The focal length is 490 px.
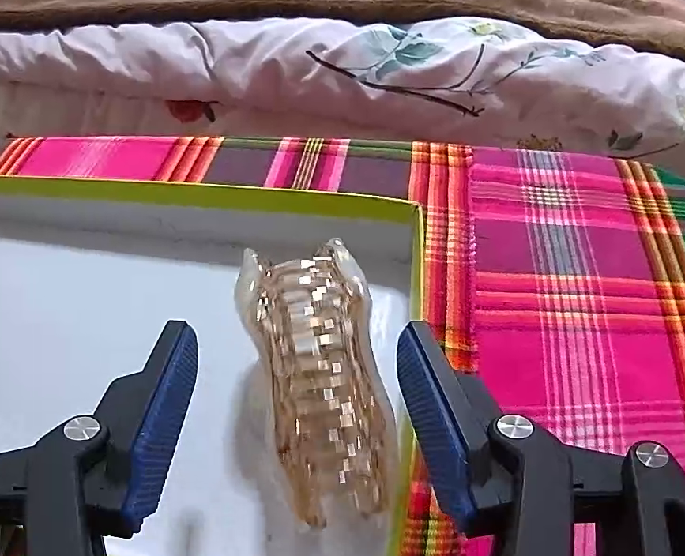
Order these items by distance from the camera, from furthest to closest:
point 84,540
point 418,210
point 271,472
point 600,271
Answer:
point 600,271, point 418,210, point 271,472, point 84,540

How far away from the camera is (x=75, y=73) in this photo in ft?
1.679

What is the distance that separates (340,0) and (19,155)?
0.432 meters

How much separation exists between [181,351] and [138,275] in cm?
12.5

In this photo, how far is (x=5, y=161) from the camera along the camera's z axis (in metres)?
0.278

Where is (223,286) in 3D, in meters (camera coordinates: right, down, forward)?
(-0.052, 0.004, 0.209)

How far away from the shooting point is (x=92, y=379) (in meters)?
0.178

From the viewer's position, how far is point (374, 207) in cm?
19.8

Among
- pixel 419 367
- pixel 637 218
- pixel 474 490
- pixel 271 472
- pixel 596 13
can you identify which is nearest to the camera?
pixel 474 490

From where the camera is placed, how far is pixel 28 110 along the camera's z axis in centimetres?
55.2

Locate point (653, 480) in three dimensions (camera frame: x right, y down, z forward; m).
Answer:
(0.053, 0.036, 0.066)

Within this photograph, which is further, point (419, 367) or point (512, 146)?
point (512, 146)

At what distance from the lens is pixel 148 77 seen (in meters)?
0.511

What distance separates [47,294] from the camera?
204 mm

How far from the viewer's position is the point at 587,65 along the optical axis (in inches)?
17.35

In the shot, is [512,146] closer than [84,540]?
No

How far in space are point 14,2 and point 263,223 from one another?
0.683 metres

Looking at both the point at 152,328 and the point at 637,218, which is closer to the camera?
the point at 152,328

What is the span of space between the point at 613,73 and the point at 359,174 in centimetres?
38.1

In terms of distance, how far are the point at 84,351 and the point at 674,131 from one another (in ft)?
1.909

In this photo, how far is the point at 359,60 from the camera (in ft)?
1.549

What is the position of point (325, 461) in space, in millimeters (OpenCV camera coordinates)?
(-3, 48, 121)

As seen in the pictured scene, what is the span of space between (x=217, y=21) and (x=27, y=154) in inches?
12.88
